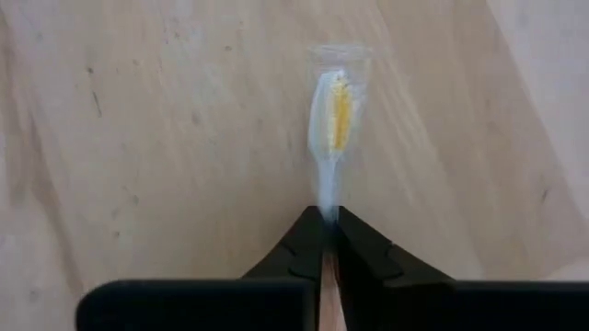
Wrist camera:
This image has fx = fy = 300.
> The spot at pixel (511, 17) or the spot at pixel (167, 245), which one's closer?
spot at pixel (167, 245)
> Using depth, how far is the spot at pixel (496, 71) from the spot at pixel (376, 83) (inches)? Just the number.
2.2
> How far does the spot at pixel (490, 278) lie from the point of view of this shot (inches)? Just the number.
4.4
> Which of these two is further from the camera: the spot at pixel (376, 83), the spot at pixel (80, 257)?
spot at pixel (376, 83)
